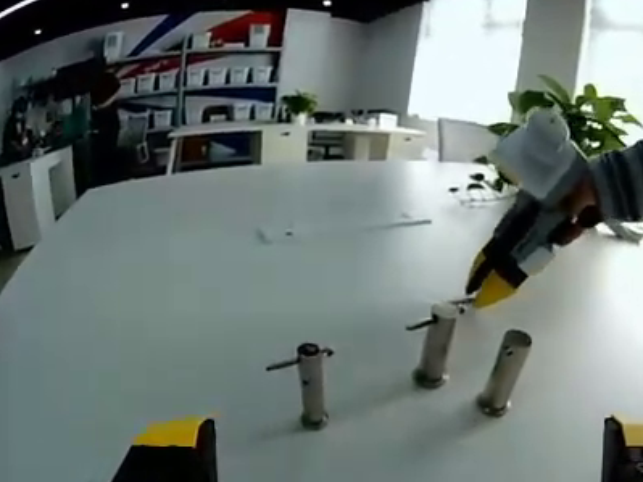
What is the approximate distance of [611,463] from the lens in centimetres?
5.2

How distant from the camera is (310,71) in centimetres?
506.6

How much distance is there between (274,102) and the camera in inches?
198.01

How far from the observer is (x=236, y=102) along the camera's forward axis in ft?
15.85

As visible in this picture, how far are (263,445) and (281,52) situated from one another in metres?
5.55

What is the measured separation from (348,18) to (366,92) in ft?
4.80

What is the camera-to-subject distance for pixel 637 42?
1.38m

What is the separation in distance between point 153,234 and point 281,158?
2.48 meters

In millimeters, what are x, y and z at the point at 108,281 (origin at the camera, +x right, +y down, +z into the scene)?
(-276, 42, 371)

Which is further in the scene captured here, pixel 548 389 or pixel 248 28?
pixel 248 28

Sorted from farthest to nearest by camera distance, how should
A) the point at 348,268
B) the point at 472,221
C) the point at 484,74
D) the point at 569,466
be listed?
the point at 484,74, the point at 472,221, the point at 348,268, the point at 569,466

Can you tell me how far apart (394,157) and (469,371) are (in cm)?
335.6

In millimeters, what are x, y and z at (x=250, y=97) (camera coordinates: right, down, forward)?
(-1179, -2190, 4874)

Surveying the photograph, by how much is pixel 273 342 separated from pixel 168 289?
0.517ft

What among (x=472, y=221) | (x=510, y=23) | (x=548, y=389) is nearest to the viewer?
(x=548, y=389)

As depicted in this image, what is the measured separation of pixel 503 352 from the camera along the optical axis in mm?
184

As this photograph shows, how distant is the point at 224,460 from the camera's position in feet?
0.57

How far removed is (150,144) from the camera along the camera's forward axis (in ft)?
14.78

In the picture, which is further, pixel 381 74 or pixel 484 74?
pixel 381 74

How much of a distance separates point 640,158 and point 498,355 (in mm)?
223

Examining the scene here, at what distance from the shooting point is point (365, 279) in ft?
1.27

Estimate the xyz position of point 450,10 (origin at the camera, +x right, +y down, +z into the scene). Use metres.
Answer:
(1.386, -2.949, 3.341)

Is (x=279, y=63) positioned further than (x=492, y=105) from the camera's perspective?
Yes
